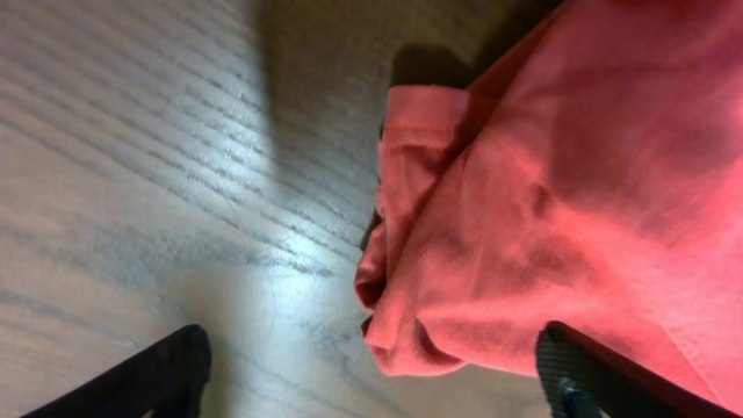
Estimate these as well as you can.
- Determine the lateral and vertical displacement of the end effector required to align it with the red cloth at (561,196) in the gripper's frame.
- 56 mm right / 27 mm up.
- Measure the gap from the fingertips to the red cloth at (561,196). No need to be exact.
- Approximately 69 mm.
